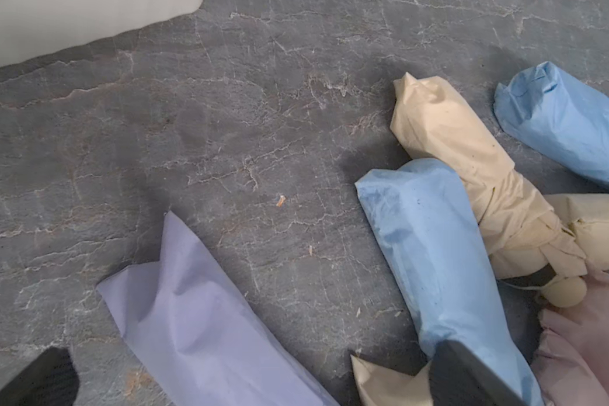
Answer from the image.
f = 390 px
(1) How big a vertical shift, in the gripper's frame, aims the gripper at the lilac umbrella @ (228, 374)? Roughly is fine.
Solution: Down: 9 cm
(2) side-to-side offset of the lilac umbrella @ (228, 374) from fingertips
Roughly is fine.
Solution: Left: 1 cm
